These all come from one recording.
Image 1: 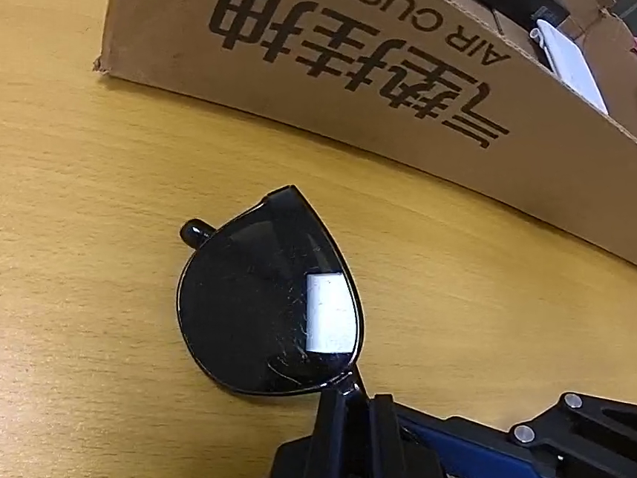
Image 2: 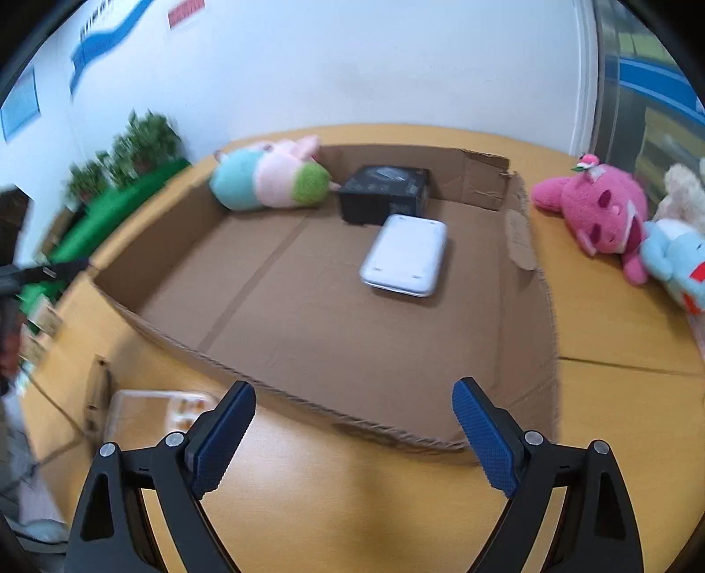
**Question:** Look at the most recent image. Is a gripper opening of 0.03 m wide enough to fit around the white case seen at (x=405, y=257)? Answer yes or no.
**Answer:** no

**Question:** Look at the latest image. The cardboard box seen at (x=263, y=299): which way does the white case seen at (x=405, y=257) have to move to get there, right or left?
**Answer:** left

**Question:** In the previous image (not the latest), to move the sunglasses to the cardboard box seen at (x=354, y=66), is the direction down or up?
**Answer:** up

